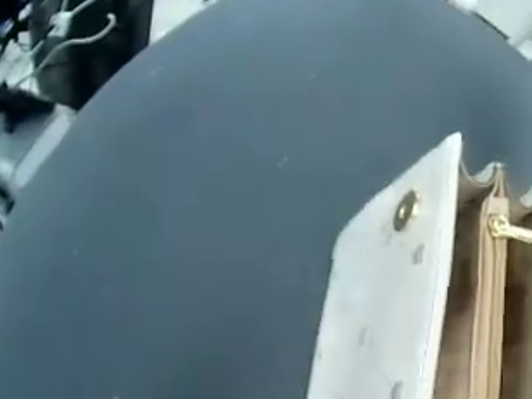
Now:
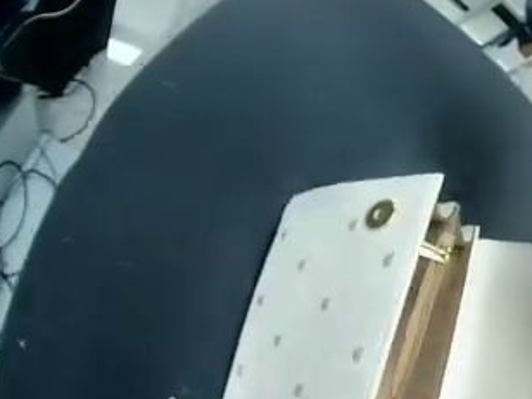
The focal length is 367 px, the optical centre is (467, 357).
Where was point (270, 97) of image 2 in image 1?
[262, 81]
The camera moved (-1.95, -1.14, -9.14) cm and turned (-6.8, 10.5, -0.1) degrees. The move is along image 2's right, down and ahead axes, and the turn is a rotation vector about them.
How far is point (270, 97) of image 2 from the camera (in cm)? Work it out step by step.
In image 1: (262, 81)
Lens distortion: too large to triangulate
Estimated depth ~ 22.5 cm
